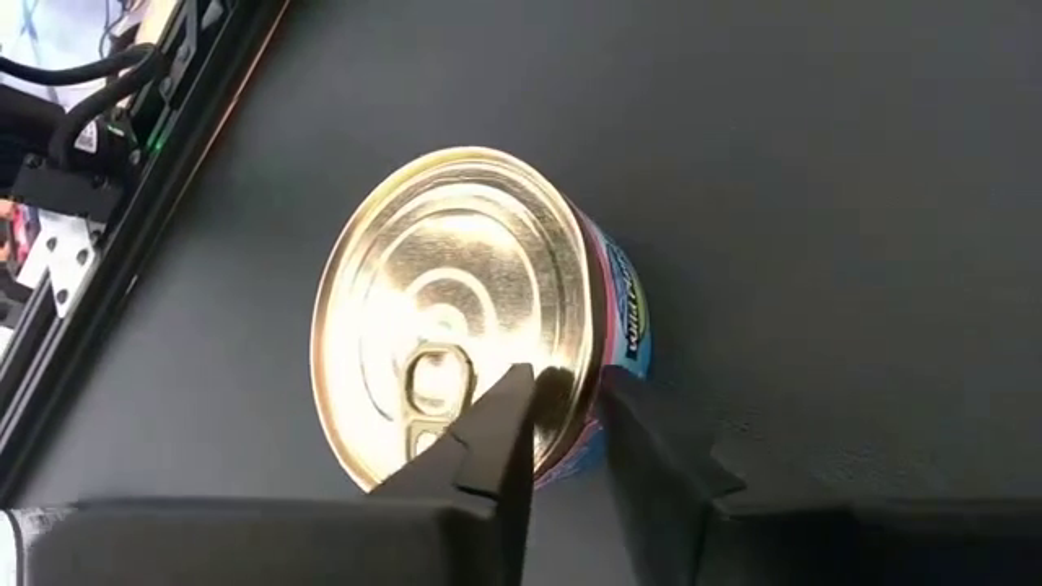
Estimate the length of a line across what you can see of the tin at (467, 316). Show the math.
Actual size ≈ 8.5 cm
Edges: (313, 322), (644, 310)
Apparent size = √((644 − 313)² + (322 − 310)²) = 331 px
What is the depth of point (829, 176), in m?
0.12
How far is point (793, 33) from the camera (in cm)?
12.8
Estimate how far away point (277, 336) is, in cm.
22.1
